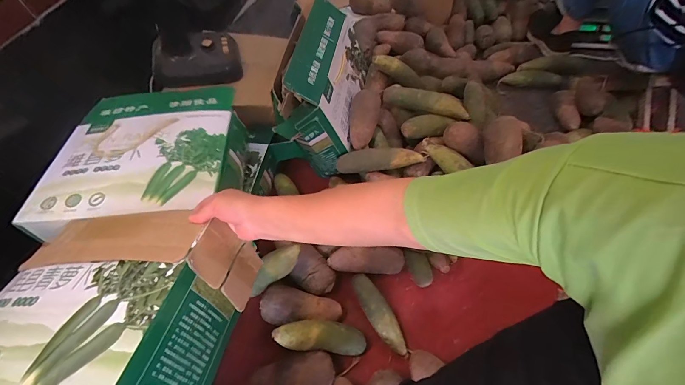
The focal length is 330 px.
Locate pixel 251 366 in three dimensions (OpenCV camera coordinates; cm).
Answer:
(-19.3, 36.8, 69.2)

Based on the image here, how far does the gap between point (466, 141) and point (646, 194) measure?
2.069 feet

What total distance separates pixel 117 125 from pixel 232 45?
45.4 cm

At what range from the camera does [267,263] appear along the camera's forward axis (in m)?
0.691

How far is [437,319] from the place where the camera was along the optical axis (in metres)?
0.729

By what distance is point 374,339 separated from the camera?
709 millimetres

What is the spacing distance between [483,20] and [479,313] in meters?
1.270

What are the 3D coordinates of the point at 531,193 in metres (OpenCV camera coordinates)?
(0.131, 0.000, 0.227)

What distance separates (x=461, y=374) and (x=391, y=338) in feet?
0.973

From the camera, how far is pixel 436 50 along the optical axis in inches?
47.57

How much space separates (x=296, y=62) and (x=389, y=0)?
0.769 meters

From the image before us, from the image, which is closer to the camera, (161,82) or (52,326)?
(52,326)

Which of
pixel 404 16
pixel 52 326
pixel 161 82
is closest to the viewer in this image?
pixel 52 326

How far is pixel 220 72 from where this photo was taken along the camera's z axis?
3.159 ft

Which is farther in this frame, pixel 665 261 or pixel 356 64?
pixel 356 64

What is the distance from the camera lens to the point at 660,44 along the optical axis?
822mm

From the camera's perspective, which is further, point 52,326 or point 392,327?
point 392,327

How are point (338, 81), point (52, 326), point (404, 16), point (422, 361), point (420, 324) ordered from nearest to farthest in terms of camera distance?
point (52, 326) < point (422, 361) < point (420, 324) < point (338, 81) < point (404, 16)

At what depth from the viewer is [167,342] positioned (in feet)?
1.221

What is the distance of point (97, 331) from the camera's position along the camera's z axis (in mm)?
362

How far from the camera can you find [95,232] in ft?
1.621

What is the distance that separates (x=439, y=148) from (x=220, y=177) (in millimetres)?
504

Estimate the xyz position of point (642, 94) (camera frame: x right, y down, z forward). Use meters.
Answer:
(0.930, -0.302, 1.013)
